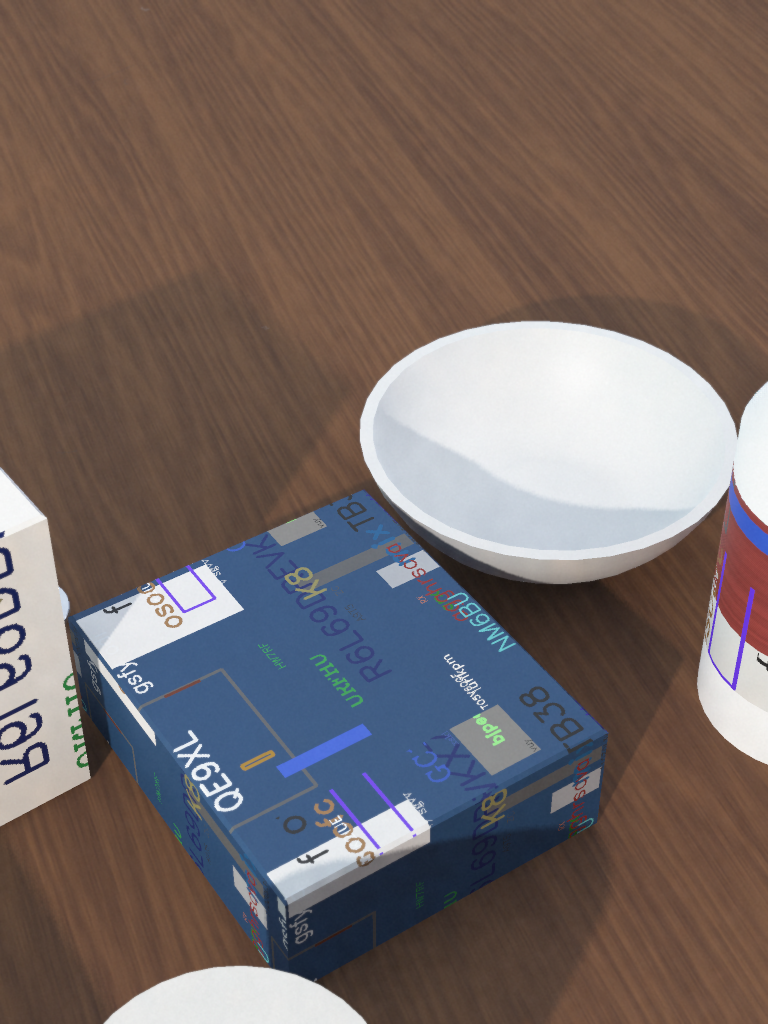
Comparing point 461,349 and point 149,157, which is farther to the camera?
point 149,157

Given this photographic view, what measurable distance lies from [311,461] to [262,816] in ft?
0.455

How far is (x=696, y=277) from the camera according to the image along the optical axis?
1.664ft

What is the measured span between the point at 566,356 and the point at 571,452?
24 mm

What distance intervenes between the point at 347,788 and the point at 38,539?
0.073 metres

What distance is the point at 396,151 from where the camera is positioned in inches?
22.03

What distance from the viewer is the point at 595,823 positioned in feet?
1.179

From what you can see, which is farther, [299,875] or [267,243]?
[267,243]

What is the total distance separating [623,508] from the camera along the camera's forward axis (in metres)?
0.427

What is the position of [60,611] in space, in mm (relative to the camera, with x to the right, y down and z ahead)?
(-61, 19, 336)

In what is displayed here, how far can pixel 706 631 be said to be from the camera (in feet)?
1.238

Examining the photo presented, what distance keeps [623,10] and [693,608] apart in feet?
0.993

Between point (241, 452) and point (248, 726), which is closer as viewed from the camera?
point (248, 726)

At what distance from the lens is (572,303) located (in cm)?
49.8

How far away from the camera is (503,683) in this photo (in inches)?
13.78

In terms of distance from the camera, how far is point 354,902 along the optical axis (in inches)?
12.75

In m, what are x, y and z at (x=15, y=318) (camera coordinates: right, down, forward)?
(-0.102, -0.054, 0.492)
